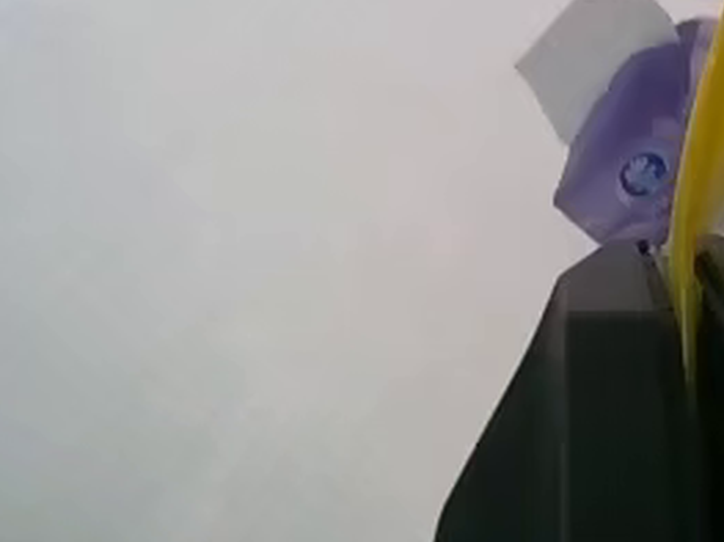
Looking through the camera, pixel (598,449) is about 0.067 meters away.
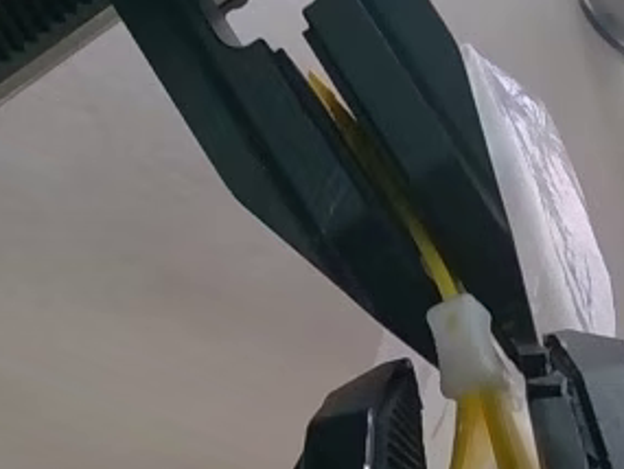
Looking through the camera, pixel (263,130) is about 0.118 meters away.
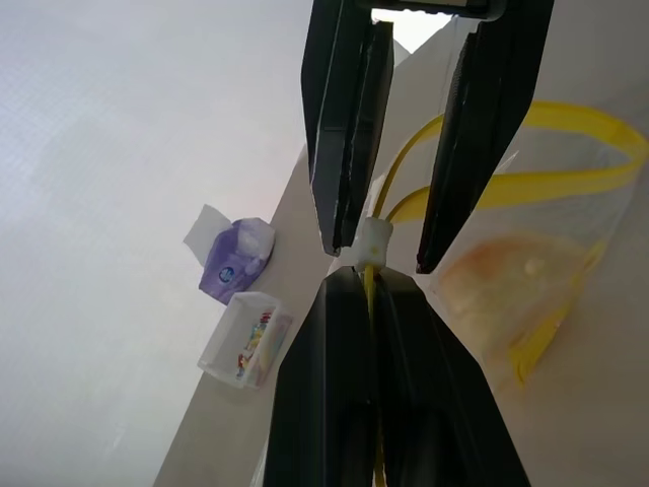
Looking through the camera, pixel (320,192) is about 0.094 meters away.
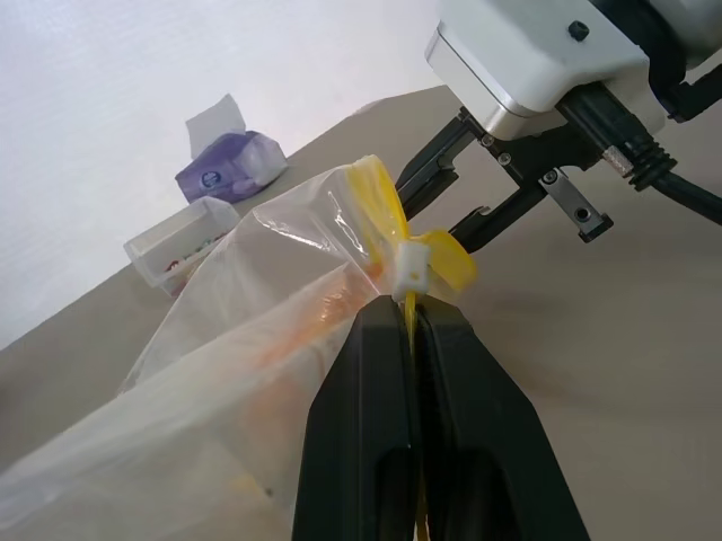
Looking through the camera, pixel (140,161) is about 0.726 meters away.
